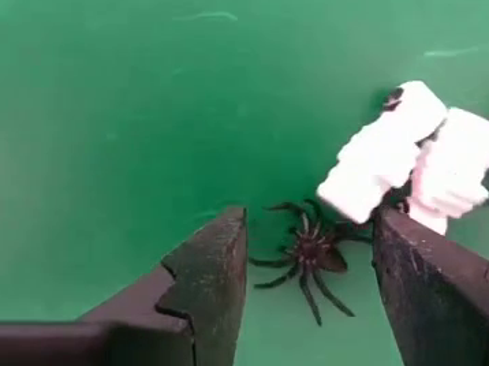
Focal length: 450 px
Work out how much the end effector should move sideways and vertically to point at the black spider at (309, 251). Reply in plain English.
Correction is 0.3 centimeters to the left and 0.8 centimeters down.

